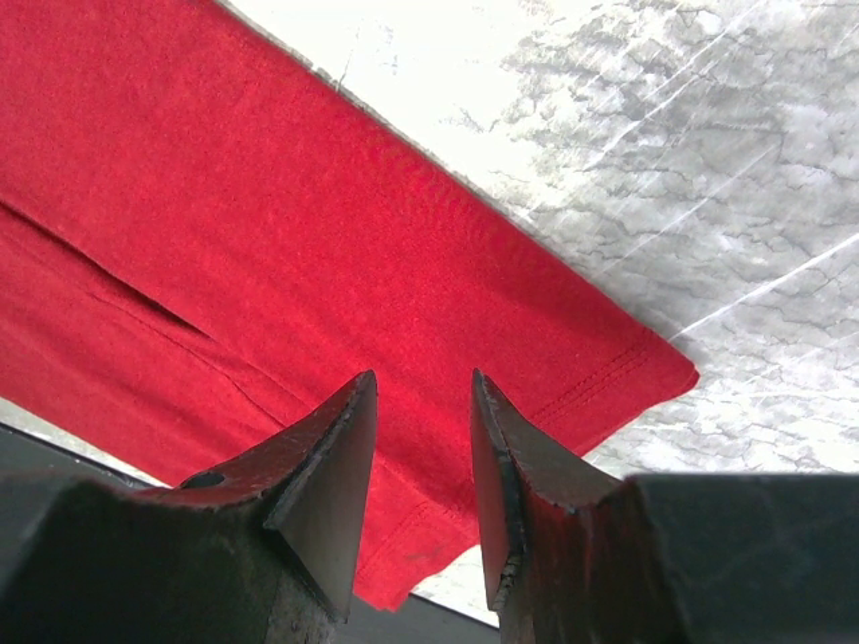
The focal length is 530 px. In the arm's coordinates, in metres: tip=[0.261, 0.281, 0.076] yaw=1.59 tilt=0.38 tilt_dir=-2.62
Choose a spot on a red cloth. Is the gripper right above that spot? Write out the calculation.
Red cloth: pixel (224, 244)
Where the gripper would land: (457, 288)
Error right in the picture: about -0.092 m
Error up in the picture: about 0.012 m
Picture right, in the arm's axes = (cos(yaw), sin(yaw)) = (cos(1.59), sin(1.59)) = (-0.019, 1.000)
Picture up, in the arm's axes = (-sin(yaw), cos(yaw)) = (-1.000, -0.019)
Move = error right * picture right + error up * picture up = -0.092 * (-0.019, 1.000) + 0.012 * (-1.000, -0.019) = (-0.010, -0.092) m
Target = tip + move = (0.261, 0.281) + (-0.010, -0.092) = (0.251, 0.189) m
Distance to move = sqrt((-0.010)^2 + (-0.092)^2) = 0.093 m
Lined up (within 0.02 m)? 0.093 >= 0.02, so no
